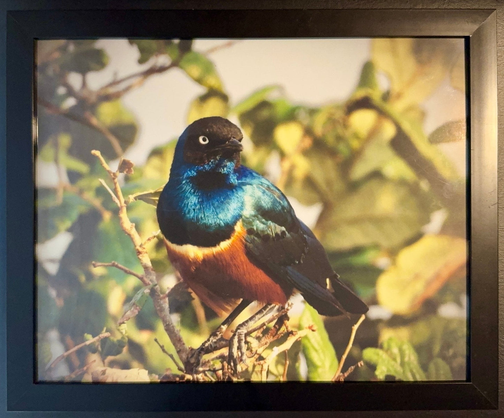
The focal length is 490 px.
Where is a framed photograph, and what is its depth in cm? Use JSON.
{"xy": [253, 210], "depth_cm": 57.0}
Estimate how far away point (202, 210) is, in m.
0.569
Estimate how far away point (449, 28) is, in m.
0.575
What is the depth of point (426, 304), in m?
0.574
